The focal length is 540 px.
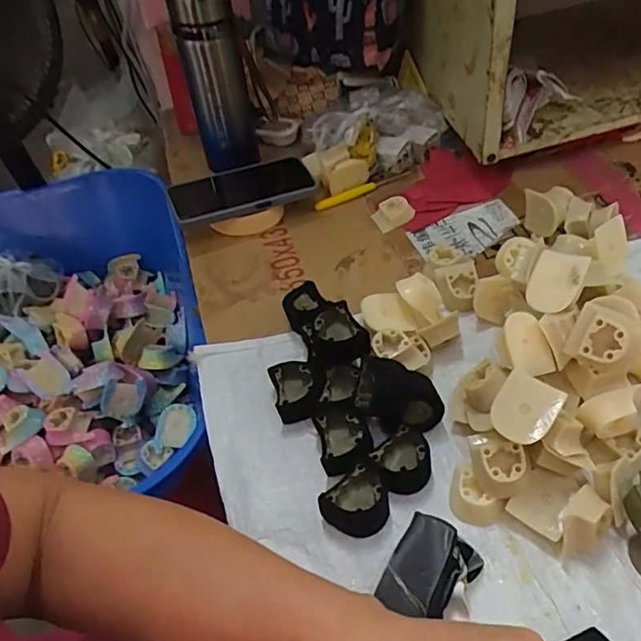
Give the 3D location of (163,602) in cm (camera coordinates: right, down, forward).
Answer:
(-7.9, 14.3, 26.6)

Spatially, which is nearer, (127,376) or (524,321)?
(524,321)

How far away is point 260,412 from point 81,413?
10.79 inches

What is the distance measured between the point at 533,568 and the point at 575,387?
0.452 ft

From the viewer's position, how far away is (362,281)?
0.585 meters

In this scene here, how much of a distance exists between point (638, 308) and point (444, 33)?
43.5 cm

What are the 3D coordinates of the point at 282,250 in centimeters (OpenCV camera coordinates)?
(-4.0, -7.5, 61.7)

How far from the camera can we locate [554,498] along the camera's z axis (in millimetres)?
380

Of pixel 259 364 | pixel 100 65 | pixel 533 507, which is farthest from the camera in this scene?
pixel 100 65

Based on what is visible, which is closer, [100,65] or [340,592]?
[340,592]

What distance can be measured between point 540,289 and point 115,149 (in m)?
1.189

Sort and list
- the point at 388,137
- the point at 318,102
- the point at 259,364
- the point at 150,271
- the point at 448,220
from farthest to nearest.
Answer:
the point at 150,271
the point at 318,102
the point at 388,137
the point at 448,220
the point at 259,364

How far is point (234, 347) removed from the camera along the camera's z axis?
1.709ft

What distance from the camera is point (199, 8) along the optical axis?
1.965ft

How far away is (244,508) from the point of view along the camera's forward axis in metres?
0.415

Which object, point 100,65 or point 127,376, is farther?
point 100,65

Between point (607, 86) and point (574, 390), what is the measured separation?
1.490 ft

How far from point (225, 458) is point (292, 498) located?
7.5 centimetres

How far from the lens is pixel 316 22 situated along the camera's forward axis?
0.646m

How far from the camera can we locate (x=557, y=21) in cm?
78.5

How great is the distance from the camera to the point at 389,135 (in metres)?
0.682

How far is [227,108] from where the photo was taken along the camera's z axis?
0.744 metres

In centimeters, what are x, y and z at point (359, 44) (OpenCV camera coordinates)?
(4.8, -31.9, 66.4)
